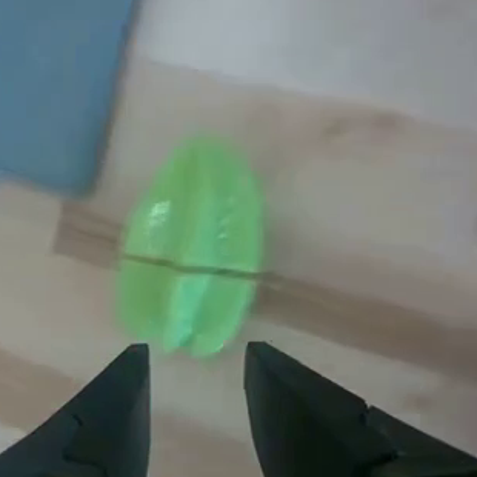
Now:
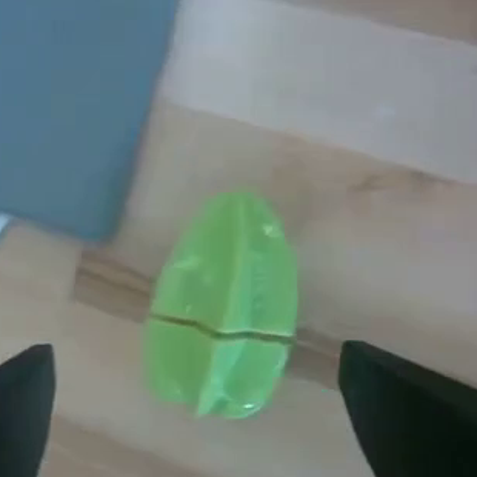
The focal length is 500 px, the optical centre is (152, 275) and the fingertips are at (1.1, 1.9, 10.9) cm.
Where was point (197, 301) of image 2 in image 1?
[163, 242]
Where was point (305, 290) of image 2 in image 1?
[274, 235]
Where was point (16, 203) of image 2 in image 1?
out of view
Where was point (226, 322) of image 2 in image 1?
[189, 257]
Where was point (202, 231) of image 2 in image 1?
[168, 175]
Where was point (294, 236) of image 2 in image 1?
[263, 181]
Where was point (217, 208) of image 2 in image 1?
[184, 153]
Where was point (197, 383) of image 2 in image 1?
[164, 318]
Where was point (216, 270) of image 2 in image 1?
[179, 212]
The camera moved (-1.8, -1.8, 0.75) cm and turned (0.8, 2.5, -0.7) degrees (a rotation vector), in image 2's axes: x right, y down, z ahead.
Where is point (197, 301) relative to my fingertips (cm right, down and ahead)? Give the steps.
In image 1: (163, 242)
Lens distortion: small
With the camera's turn undone = (163, 242) rotated by (-0.8, -2.5, 0.7) degrees = (142, 249)
Shift in x = 142 - 197 = -55 px
Pixels from centre = 142 - 152 = -10 px
Depth = (focal length × move right - pixels from centre × move ahead) / shift = (500 × (-1.8) - (-10) × 0.75) / (-55) = (-900 - (-7.5)) / (-55) = -892.5 / (-55) = 16.2 cm
Right of the camera = (x - centre x) × depth / focal length = (197 - 152) × 16.2 / 500 = 1.5 cm
Down from the camera = (y - centre y) × depth / focal length = (301 - 275) × 16.2 / 500 = 0.8 cm
Offset = (right, down, depth) - fingertips = (1.5, 0.8, 16.2) - (1.1, 1.9, 10.9) = (0.4, -1.1, 5.3) cm
Between the fingers? no
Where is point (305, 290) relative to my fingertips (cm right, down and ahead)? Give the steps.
In image 1: (274, 235)
Lens distortion: small
With the camera's turn undone = (274, 235) rotated by (-0.8, -2.5, 0.7) degrees = (251, 244)
Shift in x = 251 - 305 = -54 px
Pixels from centre = 251 - 152 = 99 px
Depth = (focal length × move right - pixels from centre × move ahead) / shift = (500 × (-1.8) - 99 × 0.75) / (-54) = (-900 - 74.25) / (-54) = -974.25 / (-54) = 18.0 cm
Right of the camera = (x - centre x) × depth / focal length = (305 - 152) × 18.0 / 500 = 5.5 cm
Down from the camera = (y - centre y) × depth / focal length = (290 - 275) × 18.0 / 500 = 0.5 cm
Offset = (right, down, depth) - fingertips = (5.5, 0.5, 18.0) - (1.1, 1.9, 10.9) = (4.4, -1.4, 7.1) cm
Between the fingers? no
